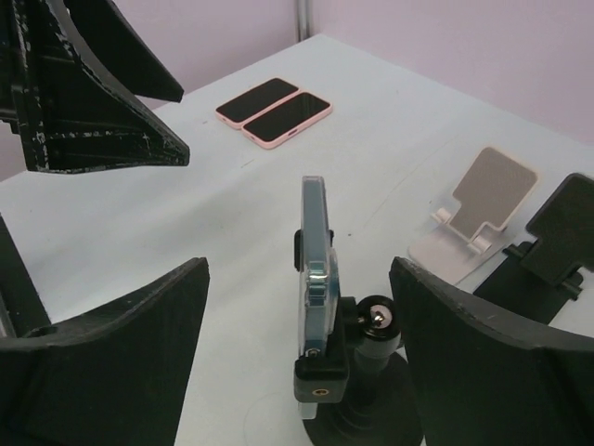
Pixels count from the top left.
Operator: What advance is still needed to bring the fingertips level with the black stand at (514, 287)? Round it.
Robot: The approach-axis offset between the TCP and the black stand at (514, 287) is 4 inches.
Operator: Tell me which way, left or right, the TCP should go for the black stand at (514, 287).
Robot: Horizontally, the black stand at (514, 287) is offset from the gripper to the right.
